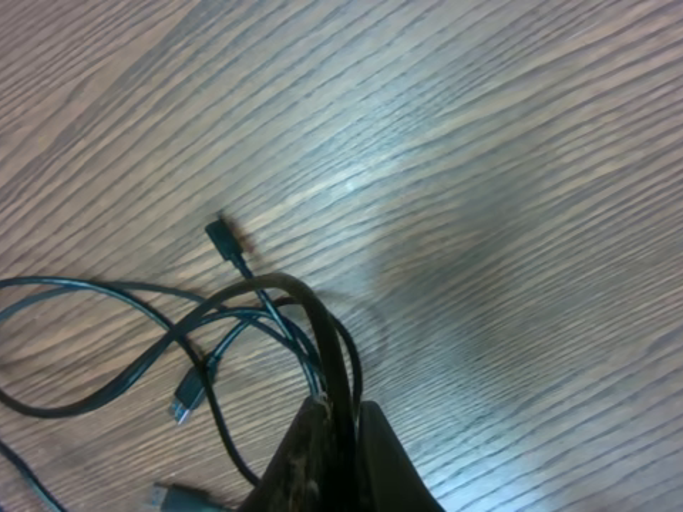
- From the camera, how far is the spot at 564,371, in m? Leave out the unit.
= 0.255
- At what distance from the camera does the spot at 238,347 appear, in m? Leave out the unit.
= 0.280
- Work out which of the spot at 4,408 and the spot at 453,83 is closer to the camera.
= spot at 453,83
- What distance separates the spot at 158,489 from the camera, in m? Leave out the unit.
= 0.302
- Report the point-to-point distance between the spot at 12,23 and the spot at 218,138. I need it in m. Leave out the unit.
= 0.142
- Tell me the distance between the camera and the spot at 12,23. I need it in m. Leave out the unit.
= 0.273
